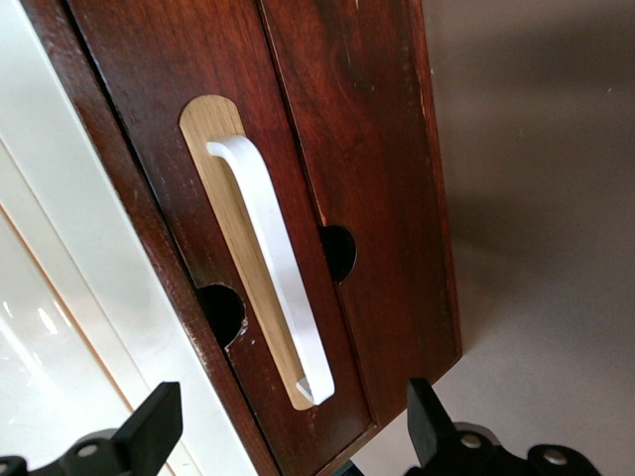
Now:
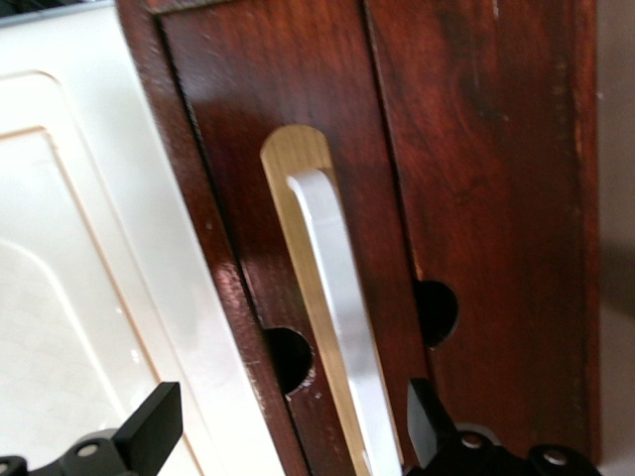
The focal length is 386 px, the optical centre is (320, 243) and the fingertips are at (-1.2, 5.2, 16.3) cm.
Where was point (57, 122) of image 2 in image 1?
out of view
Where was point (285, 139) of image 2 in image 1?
[200, 108]
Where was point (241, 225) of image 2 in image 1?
[167, 192]
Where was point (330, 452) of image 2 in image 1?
[269, 392]
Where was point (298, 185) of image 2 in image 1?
[227, 151]
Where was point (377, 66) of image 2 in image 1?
[272, 44]
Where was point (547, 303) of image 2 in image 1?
[416, 234]
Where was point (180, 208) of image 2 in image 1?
[103, 179]
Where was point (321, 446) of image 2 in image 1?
[260, 388]
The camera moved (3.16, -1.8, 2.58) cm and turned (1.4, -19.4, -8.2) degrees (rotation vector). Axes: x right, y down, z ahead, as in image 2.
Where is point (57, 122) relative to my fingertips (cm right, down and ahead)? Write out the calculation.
Match in image 1: out of view, so can't triangulate
Estimated depth ≈ 15.0 cm
Right of the camera = (x − centre x) × depth ÷ focal length = (57 − 320) × 15.0 ÷ 386 = -10.2 cm
Down from the camera = (y − centre y) × depth ÷ focal length = (122 − 243) × 15.0 ÷ 386 = -4.7 cm
From the fingertips = (right, down, depth) − fingertips = (-10.2, -4.7, 15.0) − (-1.2, 5.2, 16.3) = (-9.0, -9.9, -1.3) cm
Would closing now pinch that exact spot? no
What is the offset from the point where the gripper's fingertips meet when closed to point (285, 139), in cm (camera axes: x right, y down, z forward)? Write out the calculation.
Match in image 1: (200, 108)
Lens distortion: small
With the camera's turn undone = (200, 108) rotated by (-1.4, 19.4, 8.2) degrees = (353, 117)
Shift in x = 353 − 285 = 68 px
Pixels from centre = 353 − 320 = 33 px
Depth = (focal length × move right − pixels from centre × move ahead) ÷ shift = (386 × 3.16 − 33 × 2.58) ÷ 68 = (1219.76 − 85.14) ÷ 68 = 1134.62 ÷ 68 = 16.7 cm
Right of the camera = (x − centre x) × depth ÷ focal length = (285 − 320) × 16.7 ÷ 386 = -1.5 cm
Down from the camera = (y − centre y) × depth ÷ focal length = (139 − 243) × 16.7 ÷ 386 = -4.5 cm
From the fingertips = (right, down, depth) − fingertips = (-1.5, -4.5, 16.7) − (-1.2, 5.2, 16.3) = (-0.3, -9.7, 0.4) cm
Would closing now pinch that exact spot? no
